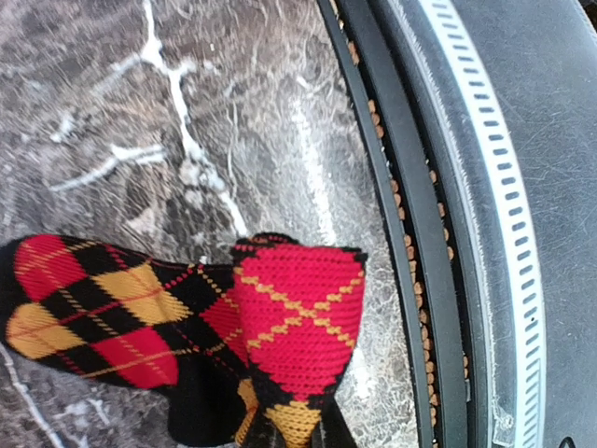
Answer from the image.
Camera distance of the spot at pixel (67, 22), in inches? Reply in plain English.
From where the picture was taken, the spot at pixel (67, 22) is about 6.0 in away.

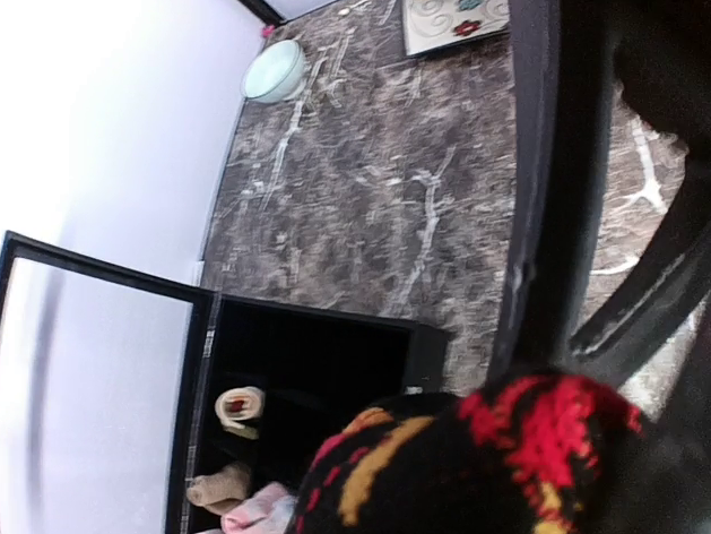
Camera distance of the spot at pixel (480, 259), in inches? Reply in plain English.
From where the picture was taken, the spot at pixel (480, 259) is about 13.6 in away.

